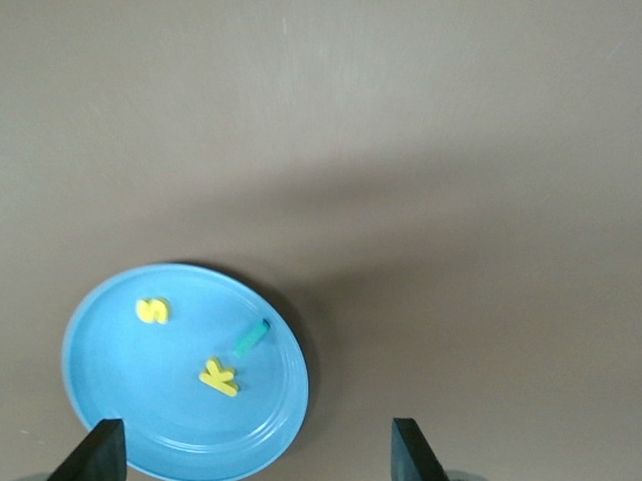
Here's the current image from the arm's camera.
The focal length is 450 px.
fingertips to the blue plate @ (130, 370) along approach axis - 0.21 meters
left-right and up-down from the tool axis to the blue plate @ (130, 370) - left by 0.12 meters and down by 0.05 meters
